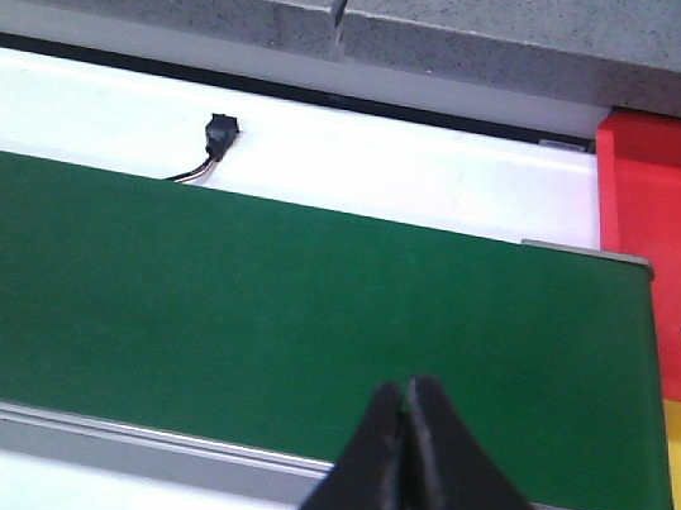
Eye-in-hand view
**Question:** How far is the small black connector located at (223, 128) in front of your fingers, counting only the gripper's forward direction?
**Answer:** 39.8 centimeters

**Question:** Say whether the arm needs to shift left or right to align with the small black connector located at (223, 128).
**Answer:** left

